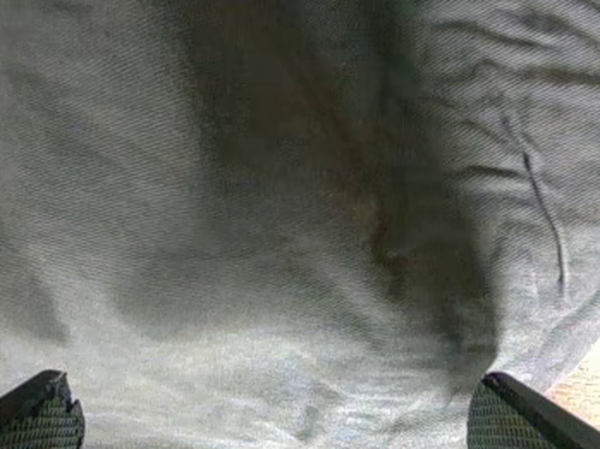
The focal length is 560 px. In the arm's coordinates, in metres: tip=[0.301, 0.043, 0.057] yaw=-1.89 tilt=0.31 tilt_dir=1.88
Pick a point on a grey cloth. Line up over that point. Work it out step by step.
Grey cloth: at (260, 148)
Where the gripper would land: (326, 220)
Gap right in the image ≈ -0.018 m
Gap up in the image ≈ 0.015 m
Image right, in the arm's axes = (cos(yaw), sin(yaw)) = (cos(-1.89), sin(-1.89)) = (-0.314, -0.949)
Image up, in the arm's axes = (-sin(yaw), cos(yaw)) = (0.949, -0.314)
Move = gap right × image right + gap up × image up = -0.018 × (-0.314, -0.949) + 0.015 × (0.949, -0.314) = (0.020, 0.012) m
Goal = tip + move = (0.301, 0.043) + (0.020, 0.012) = (0.321, 0.055) m
Length of the move = √(0.020² + 0.012²) = 0.023 m
Already lined up (within 0.02 m)? 0.023 ≥ 0.02, so no
